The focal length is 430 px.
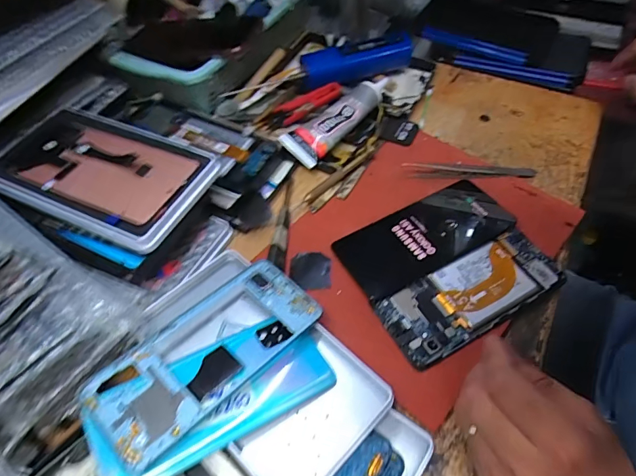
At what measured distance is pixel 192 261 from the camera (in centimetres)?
37.3

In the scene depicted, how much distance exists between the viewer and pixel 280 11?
484 mm

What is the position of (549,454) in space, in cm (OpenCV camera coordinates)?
(12.4, 11.6, 22.4)

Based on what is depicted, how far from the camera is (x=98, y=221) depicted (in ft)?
1.089

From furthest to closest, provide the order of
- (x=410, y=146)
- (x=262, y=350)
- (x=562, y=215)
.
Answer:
(x=410, y=146) → (x=562, y=215) → (x=262, y=350)

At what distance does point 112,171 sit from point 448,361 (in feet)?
1.016

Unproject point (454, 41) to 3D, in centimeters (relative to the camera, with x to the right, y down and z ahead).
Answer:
(16.9, -24.2, 53.3)

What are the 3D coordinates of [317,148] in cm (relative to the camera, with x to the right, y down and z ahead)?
(-0.1, -8.9, 43.3)

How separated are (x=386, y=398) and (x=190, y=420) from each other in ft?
0.422

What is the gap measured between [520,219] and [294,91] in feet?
0.965

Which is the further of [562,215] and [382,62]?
[382,62]

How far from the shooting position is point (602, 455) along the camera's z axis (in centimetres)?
22.6

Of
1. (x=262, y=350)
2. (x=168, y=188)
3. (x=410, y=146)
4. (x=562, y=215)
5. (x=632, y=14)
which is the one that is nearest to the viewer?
(x=262, y=350)

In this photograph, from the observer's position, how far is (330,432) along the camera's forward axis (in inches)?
11.22

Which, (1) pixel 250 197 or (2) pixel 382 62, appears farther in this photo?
(2) pixel 382 62

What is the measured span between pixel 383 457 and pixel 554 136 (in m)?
0.371

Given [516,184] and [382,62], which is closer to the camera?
[516,184]

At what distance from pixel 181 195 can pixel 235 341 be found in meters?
0.122

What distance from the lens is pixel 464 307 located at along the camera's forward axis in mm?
337

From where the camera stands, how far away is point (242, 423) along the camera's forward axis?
281 millimetres

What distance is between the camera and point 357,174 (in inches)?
17.03

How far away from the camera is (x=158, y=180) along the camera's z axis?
1.164ft

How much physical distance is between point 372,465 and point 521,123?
0.382 m
